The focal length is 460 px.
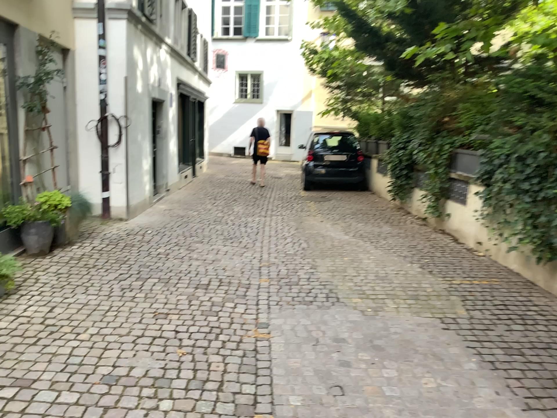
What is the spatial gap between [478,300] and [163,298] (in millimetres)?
2773

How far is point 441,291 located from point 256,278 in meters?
1.76

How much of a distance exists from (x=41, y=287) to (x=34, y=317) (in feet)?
2.31

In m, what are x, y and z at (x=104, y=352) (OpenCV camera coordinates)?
(-1.06, 0.90, 2.89)

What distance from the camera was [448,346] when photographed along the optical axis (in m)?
3.19

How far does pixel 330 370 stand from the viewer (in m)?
2.83

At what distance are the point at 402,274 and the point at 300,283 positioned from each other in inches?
45.6

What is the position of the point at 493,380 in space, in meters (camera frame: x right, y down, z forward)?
(1.31, 1.02, 2.75)

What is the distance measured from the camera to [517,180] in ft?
15.6

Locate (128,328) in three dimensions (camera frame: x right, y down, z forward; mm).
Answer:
(-1028, 843, 3260)

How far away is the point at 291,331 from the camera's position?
11.1 ft

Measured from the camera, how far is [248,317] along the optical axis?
11.8 feet

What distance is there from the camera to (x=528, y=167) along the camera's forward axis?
452 centimetres

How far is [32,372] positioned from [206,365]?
0.97 meters

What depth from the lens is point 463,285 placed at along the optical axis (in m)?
4.55

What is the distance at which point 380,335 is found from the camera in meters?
3.35

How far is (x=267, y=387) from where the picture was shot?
2623 millimetres
